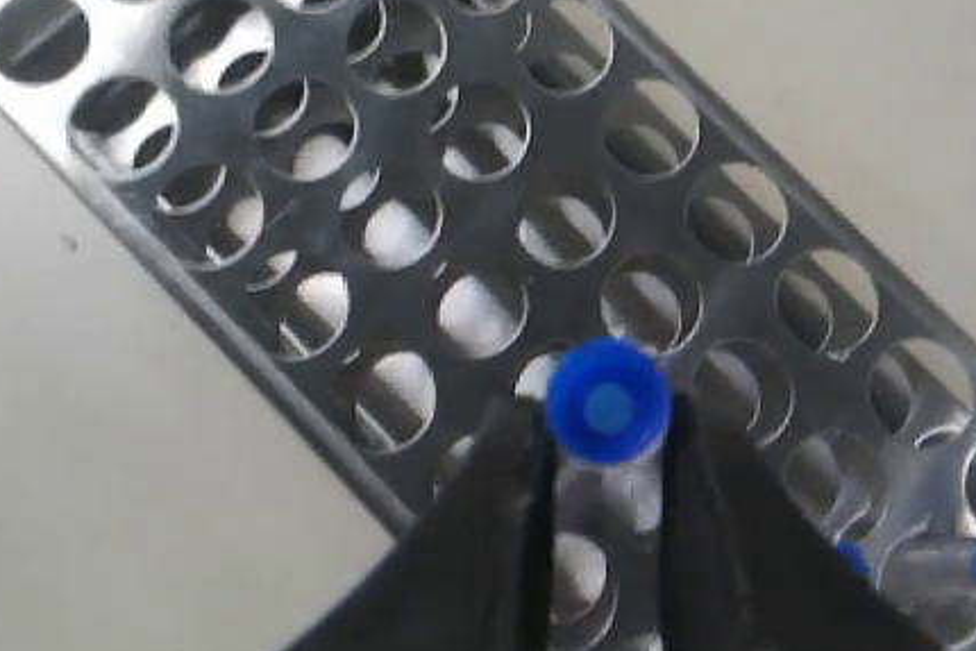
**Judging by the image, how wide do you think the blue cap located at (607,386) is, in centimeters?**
Around 1.1 cm.

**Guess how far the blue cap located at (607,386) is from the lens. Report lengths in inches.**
Around 3.9 in.

